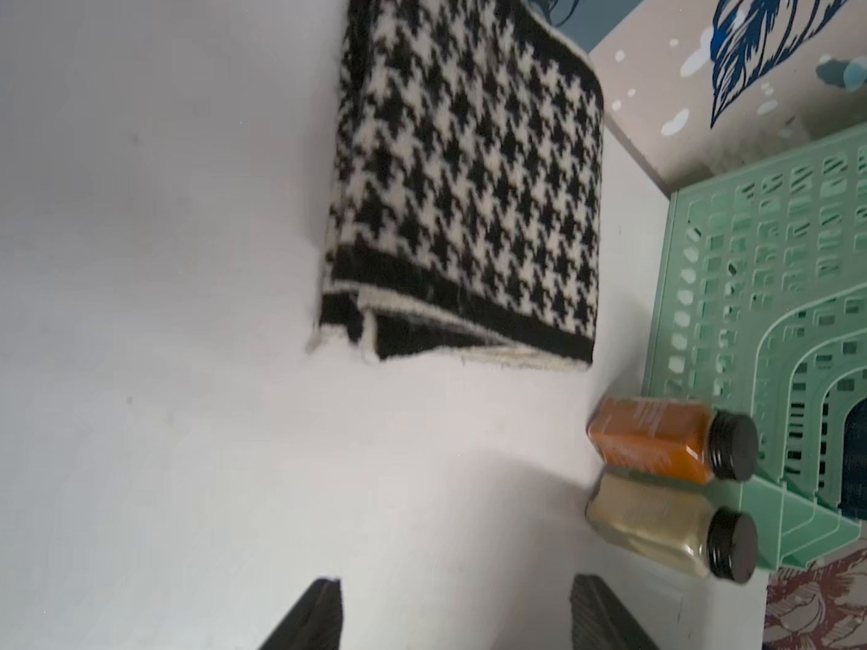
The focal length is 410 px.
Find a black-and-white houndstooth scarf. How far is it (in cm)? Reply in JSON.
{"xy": [463, 225], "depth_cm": 22.0}
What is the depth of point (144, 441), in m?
0.175
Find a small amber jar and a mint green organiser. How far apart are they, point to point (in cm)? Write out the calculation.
Small amber jar: pixel (680, 439), depth ≈ 27.7 cm
Mint green organiser: pixel (859, 261), depth ≈ 28.9 cm
Offset across the image ≈ 17.6 cm
Depth offset = 28.9 - 27.7 = 1.2 cm
Total distance = sqrt(offset across the image^2 + depth offset^2) = sqrt(17.6^2 + 1.2^2) = 17.6 cm
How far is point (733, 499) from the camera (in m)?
0.284
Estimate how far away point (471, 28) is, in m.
0.224
